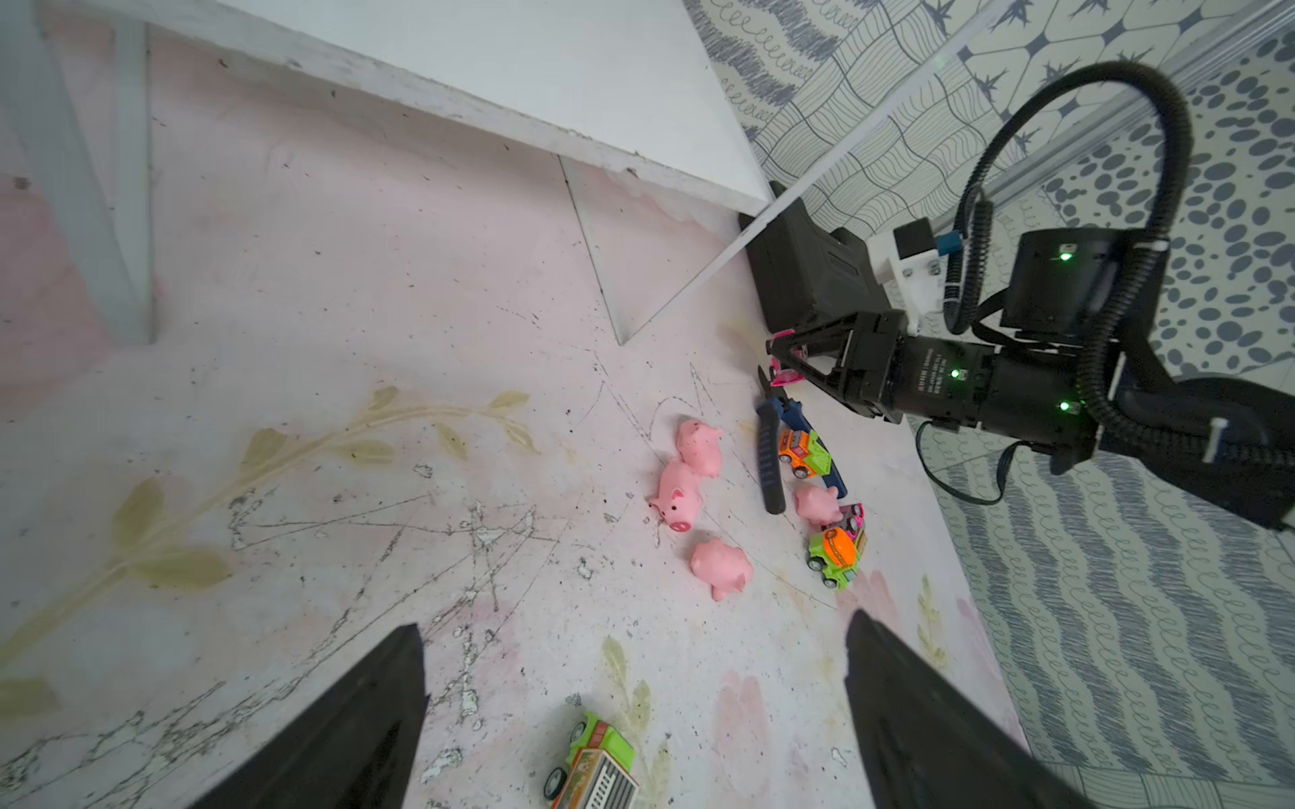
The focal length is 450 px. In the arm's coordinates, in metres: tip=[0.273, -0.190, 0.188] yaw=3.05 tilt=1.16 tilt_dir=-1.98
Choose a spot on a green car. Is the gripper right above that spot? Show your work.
Green car: at (835, 553)
Spot straight below the gripper: (422, 689)
Gap right in the picture ≈ 0.315 m
Gap up in the picture ≈ 0.100 m
Picture right, in the arm's axes = (cos(yaw), sin(yaw)) = (cos(3.05), sin(3.05)) = (-0.996, 0.091)
Picture up, in the arm's axes = (-sin(yaw), cos(yaw)) = (-0.091, -0.996)
Move = gap right · picture right + gap up · picture up = 0.315 · (-0.996, 0.091) + 0.100 · (-0.091, -0.996) = (-0.323, -0.071) m
Goal = tip + move = (0.273, -0.190) + (-0.323, -0.071) = (-0.050, -0.261) m
Length of the move = √((-0.323)² + (-0.071)²) = 0.331 m
Lined up (within 0.02 m)? 0.331 ≥ 0.02, so no
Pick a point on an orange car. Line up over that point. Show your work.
Orange car: at (802, 452)
Spot straight below the gripper: (422, 689)
Gap right in the picture ≈ 0.300 m
Gap up in the picture ≈ 0.189 m
Picture right, in the arm's axes = (cos(yaw), sin(yaw)) = (cos(3.05), sin(3.05)) = (-0.996, 0.091)
Picture up, in the arm's axes = (-sin(yaw), cos(yaw)) = (-0.091, -0.996)
Move = gap right · picture right + gap up · picture up = 0.300 · (-0.996, 0.091) + 0.189 · (-0.091, -0.996) = (-0.316, -0.161) m
Goal = tip + move = (0.273, -0.190) + (-0.316, -0.161) = (-0.043, -0.351) m
Length of the move = √((-0.316)² + (-0.161)²) = 0.355 m
Already lined up (within 0.02 m)? 0.355 ≥ 0.02, so no
